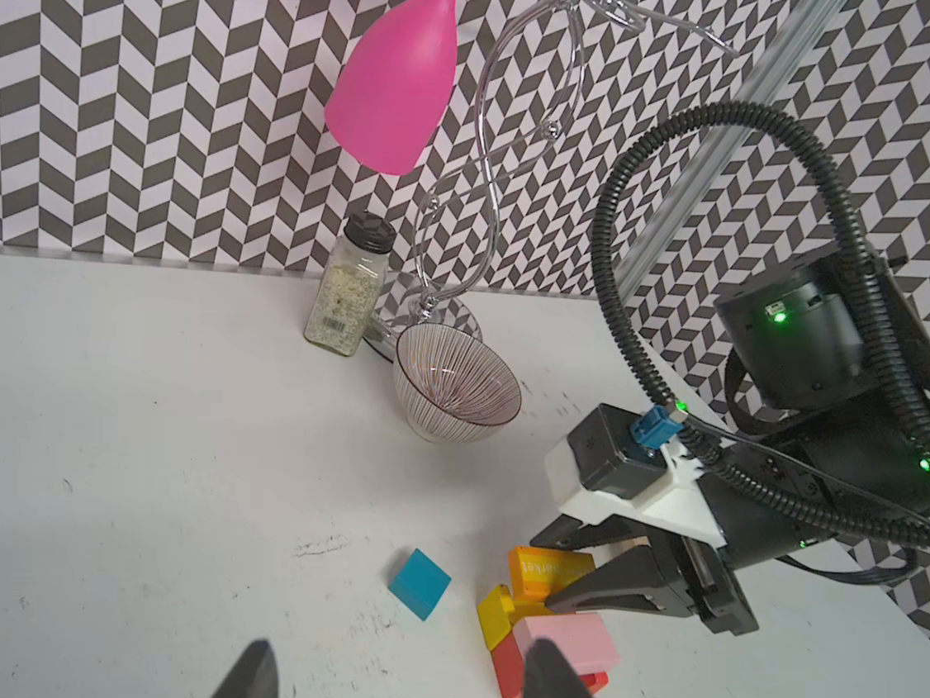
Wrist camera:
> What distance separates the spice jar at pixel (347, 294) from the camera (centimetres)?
around 47.4cm
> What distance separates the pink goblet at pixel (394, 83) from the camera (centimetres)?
around 39.0cm
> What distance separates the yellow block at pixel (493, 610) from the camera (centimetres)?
around 35.7cm
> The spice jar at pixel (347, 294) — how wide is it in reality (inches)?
around 2.0in
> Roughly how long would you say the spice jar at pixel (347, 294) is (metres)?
around 0.121m
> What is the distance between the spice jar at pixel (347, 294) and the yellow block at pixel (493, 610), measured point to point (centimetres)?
around 25.3cm
